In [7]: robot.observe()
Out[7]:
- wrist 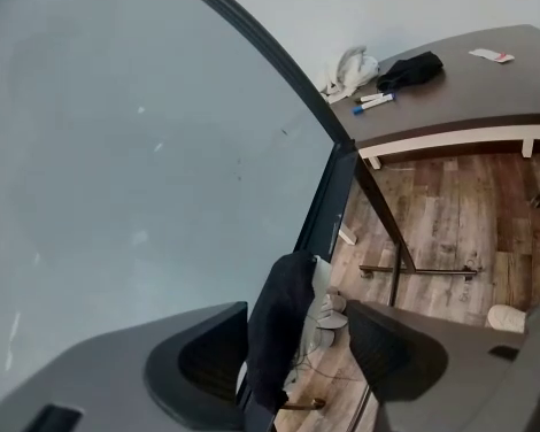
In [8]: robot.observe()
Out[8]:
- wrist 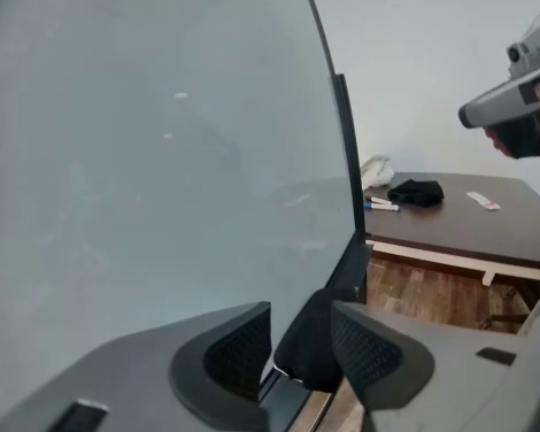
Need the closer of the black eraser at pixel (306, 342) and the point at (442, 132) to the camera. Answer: The black eraser at pixel (306, 342) sits closer.
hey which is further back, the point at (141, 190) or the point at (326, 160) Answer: The point at (326, 160).
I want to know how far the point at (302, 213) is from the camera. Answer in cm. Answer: Close to 19.1 cm.
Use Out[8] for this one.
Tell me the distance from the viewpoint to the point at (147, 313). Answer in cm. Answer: 8.1 cm or so.
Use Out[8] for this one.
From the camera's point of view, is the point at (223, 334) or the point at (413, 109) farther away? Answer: The point at (413, 109).
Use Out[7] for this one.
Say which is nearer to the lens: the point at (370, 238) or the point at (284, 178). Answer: It looks like the point at (284, 178) is nearer.
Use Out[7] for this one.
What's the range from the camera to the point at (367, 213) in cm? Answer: I'd estimate 106.5 cm.
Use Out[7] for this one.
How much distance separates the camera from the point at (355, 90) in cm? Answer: The point at (355, 90) sits about 59.8 cm away.
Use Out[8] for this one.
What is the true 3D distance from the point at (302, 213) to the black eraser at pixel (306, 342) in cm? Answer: roughly 14.1 cm
